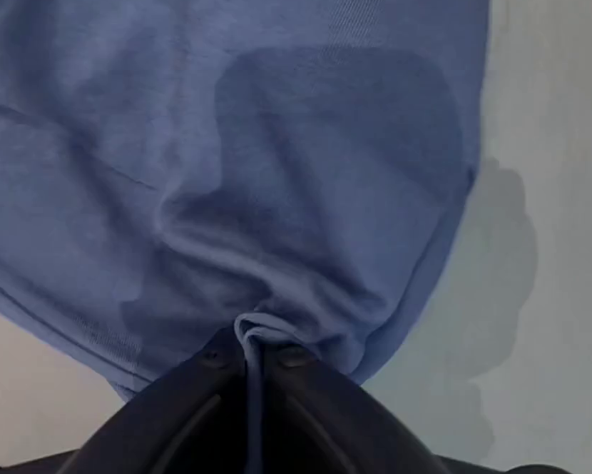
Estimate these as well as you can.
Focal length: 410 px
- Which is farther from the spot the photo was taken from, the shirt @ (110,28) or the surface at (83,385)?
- The surface at (83,385)
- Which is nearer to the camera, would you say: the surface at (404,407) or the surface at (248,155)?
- The surface at (248,155)
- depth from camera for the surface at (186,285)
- 11.6 centimetres
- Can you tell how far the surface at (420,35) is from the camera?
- 11.7 centimetres
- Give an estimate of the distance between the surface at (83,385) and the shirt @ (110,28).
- 12.7 centimetres
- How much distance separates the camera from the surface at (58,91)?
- 11.3 centimetres
